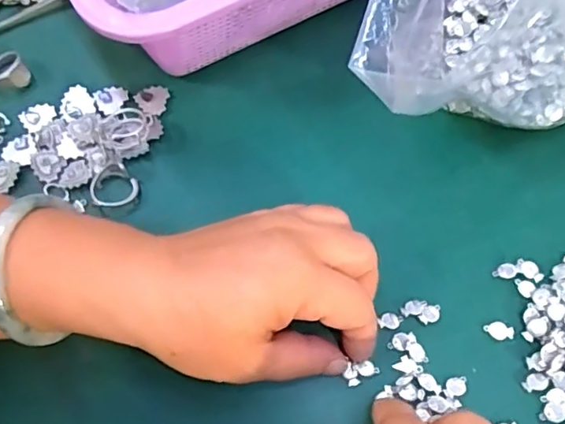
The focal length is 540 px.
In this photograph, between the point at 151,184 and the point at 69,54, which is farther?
the point at 69,54

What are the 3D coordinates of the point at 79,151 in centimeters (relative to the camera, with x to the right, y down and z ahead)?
(-11.7, -3.5, 30.7)

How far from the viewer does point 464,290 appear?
0.281 m

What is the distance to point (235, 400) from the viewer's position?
0.849ft

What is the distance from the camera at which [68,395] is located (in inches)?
10.10

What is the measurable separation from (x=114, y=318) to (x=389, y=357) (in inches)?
5.26

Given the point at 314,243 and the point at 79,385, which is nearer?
the point at 314,243

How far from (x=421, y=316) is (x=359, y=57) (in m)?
0.133

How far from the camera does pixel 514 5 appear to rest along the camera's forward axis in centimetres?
29.0

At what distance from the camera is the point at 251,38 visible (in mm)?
324

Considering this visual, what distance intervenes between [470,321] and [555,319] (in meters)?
0.039

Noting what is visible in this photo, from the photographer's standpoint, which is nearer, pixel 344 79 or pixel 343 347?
pixel 343 347

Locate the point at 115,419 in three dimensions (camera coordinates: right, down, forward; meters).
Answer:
(-0.080, 0.099, 0.254)

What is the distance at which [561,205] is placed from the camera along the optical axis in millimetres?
298

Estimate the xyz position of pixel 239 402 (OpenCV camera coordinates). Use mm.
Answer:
(-21, 92, 259)

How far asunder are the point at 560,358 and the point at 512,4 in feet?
0.604

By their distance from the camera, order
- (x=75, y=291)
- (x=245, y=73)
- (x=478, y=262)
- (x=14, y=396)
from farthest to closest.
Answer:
(x=245, y=73), (x=478, y=262), (x=14, y=396), (x=75, y=291)

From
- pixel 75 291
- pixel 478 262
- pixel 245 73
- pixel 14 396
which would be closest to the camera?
pixel 75 291

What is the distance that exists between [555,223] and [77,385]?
0.857ft

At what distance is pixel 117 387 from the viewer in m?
0.259

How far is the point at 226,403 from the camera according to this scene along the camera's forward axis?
0.258 metres

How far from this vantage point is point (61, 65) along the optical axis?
335mm

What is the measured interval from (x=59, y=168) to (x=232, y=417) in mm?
168
